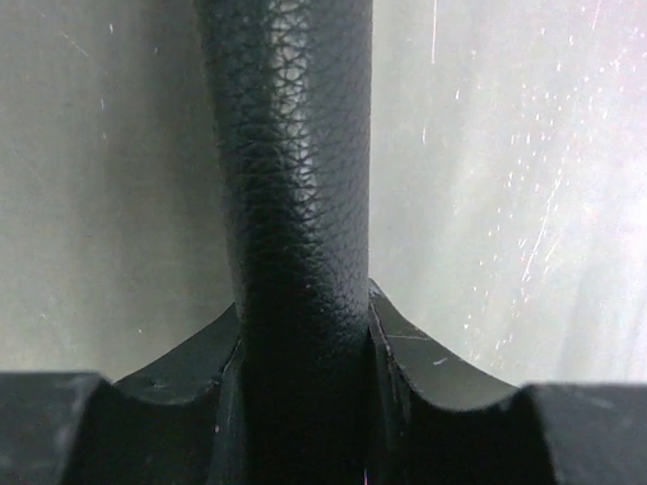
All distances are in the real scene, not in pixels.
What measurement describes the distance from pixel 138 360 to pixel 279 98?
11.4 cm

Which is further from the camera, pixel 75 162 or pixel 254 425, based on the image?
pixel 75 162

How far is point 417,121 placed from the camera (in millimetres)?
199

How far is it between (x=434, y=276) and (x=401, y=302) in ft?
0.074

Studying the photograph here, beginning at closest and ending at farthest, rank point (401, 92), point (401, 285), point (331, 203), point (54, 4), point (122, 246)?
point (331, 203), point (54, 4), point (122, 246), point (401, 92), point (401, 285)

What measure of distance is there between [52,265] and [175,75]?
0.202ft

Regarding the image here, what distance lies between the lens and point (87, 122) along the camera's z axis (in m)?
0.126

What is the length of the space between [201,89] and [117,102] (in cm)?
2.4

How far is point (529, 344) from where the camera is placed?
323mm

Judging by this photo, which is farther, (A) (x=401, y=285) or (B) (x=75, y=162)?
(A) (x=401, y=285)

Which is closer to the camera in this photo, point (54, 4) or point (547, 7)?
point (54, 4)

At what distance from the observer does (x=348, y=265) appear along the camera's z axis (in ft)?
0.294

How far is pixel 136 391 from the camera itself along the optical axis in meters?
0.068

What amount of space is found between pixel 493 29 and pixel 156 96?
0.150 m

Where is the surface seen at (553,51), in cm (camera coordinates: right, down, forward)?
(11.2, -9.4, 24.2)

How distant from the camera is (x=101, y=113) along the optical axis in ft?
0.417

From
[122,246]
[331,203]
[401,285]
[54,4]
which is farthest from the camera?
[401,285]

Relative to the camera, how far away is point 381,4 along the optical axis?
17.1 cm

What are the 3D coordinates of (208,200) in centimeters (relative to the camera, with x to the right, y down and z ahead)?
(-3.6, -1.3, 15.4)

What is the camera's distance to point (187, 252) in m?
0.155

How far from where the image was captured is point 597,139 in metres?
0.296

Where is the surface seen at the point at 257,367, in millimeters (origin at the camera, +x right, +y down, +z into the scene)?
(-12, 23, 91)

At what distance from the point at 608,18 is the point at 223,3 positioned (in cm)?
26.9
